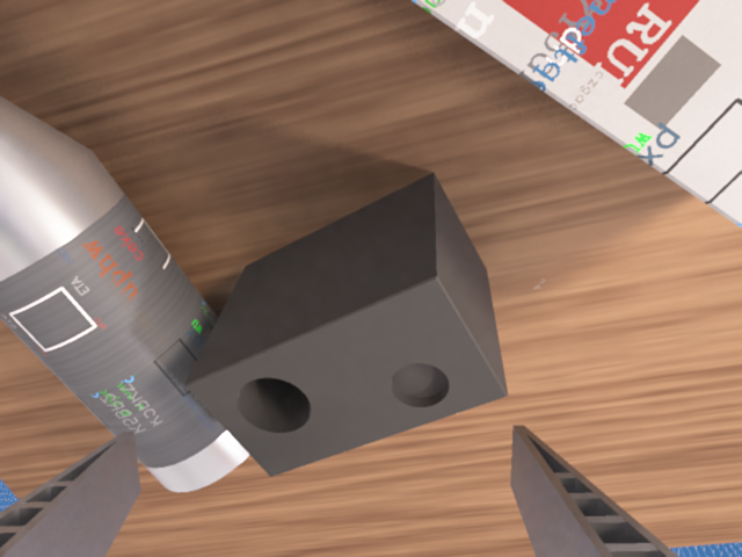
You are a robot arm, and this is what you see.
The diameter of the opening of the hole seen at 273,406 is 1 inch.
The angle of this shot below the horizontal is 58°.
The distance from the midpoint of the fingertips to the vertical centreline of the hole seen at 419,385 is 1 inch.
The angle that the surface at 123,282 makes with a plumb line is 32°.
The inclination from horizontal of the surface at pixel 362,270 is 90°.
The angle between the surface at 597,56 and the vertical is 90°.
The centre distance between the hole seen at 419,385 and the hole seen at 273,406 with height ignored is 2 inches.
